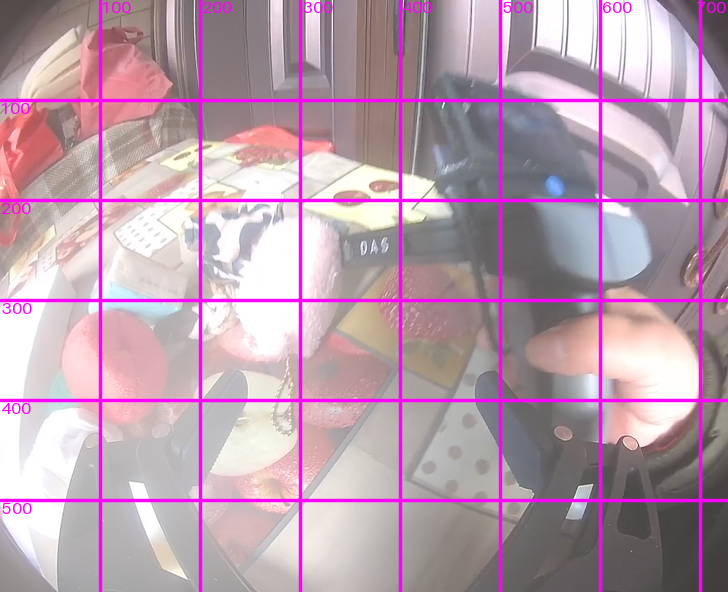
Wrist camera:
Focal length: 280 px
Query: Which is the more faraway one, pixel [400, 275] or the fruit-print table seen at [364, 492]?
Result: Pixel [400, 275]
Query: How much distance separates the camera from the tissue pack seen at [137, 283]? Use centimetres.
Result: 11.3 cm
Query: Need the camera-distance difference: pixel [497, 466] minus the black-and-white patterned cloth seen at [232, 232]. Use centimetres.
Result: -2.9 cm
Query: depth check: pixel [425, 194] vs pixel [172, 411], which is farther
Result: Pixel [425, 194]
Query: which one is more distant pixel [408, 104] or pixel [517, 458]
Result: Pixel [408, 104]
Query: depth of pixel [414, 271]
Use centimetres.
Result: 21.5 cm
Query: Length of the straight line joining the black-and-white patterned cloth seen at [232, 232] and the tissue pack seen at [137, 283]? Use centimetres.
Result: 6.3 cm
